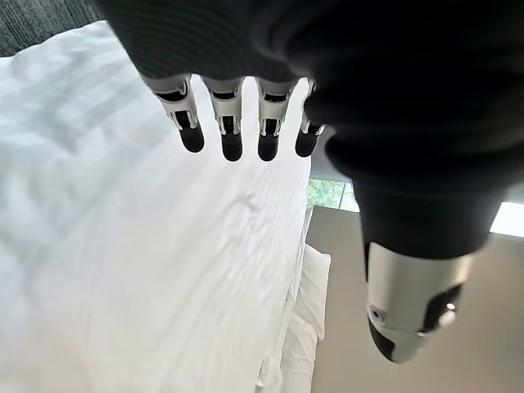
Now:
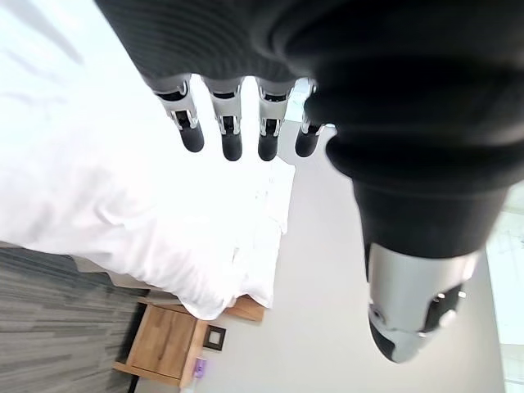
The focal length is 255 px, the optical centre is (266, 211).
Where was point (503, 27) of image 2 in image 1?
on the gripper
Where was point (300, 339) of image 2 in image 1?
out of view
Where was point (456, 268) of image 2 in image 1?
on the gripper
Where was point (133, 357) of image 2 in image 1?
out of view
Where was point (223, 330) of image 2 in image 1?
out of view
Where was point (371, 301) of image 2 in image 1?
on the gripper
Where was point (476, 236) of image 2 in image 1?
on the gripper
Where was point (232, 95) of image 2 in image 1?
on the gripper
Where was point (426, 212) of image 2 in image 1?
on the gripper
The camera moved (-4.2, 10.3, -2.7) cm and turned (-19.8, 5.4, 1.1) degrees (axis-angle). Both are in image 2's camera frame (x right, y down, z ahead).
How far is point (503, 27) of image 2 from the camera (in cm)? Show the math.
In image 1: it moves with the camera, so can't triangulate
Estimated depth: about 3.8 cm
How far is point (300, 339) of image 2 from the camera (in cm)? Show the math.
In image 1: out of view, so can't triangulate
Estimated depth: about 150.4 cm
